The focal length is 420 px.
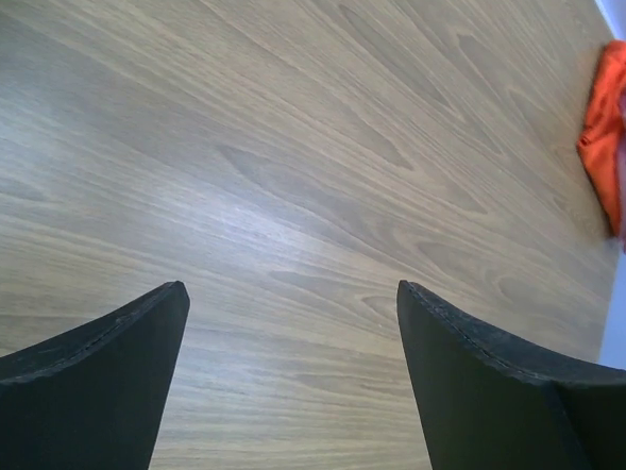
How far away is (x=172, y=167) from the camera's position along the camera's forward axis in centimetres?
25.6

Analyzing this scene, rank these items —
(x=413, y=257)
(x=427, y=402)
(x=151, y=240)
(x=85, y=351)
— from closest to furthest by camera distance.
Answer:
(x=85, y=351)
(x=427, y=402)
(x=151, y=240)
(x=413, y=257)

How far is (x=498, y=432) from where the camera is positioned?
2.95 inches

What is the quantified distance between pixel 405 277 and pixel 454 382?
0.30 meters

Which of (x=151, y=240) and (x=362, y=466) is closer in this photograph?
(x=151, y=240)

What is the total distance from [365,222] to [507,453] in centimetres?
28.7

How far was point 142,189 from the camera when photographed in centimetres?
24.6

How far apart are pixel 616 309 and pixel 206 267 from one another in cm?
76.1

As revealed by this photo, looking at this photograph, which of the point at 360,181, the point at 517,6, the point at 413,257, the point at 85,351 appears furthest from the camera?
the point at 517,6

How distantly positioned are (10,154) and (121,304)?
97 mm

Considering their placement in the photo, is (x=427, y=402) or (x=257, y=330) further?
(x=257, y=330)

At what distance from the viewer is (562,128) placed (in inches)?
22.28

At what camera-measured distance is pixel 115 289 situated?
24.0cm

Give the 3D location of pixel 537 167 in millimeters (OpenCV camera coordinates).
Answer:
(283, -85, 527)

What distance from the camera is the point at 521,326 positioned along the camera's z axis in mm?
528

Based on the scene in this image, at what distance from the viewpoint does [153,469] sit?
257 millimetres

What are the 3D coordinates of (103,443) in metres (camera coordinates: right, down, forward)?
(-0.047, 0.047, 0.091)

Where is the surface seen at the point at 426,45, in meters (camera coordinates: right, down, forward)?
(0.105, -0.175, 0.387)

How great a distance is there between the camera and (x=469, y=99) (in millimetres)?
432

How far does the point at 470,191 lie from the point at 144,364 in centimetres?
40.1

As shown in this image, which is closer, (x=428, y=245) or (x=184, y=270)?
(x=184, y=270)

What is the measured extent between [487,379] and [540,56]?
1.833ft

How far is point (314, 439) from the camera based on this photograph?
1.096 feet
